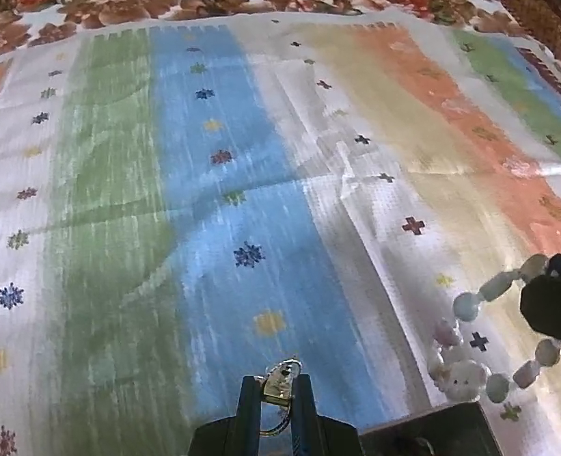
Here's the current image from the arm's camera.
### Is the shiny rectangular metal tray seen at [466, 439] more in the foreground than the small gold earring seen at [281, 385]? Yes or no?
No

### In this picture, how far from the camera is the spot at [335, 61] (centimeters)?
Around 53.8 centimeters

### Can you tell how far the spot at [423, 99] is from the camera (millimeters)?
Around 503 millimeters

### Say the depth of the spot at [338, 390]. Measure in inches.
Around 9.7 inches

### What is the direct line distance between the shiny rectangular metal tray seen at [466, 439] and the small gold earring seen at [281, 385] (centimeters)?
Around 12.3 centimeters

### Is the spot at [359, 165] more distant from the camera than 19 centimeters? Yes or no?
Yes

